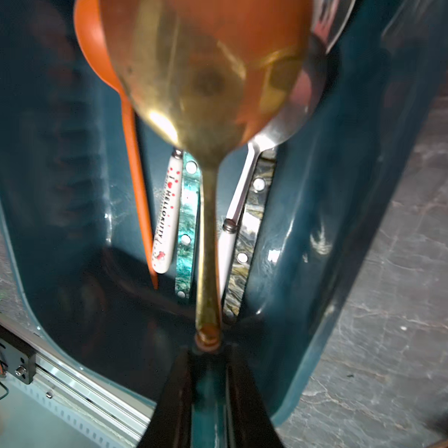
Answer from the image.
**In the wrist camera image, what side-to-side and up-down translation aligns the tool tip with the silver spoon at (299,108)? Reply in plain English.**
I'd say 3.8cm to the right and 7.9cm up.

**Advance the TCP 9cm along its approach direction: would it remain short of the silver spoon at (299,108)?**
no

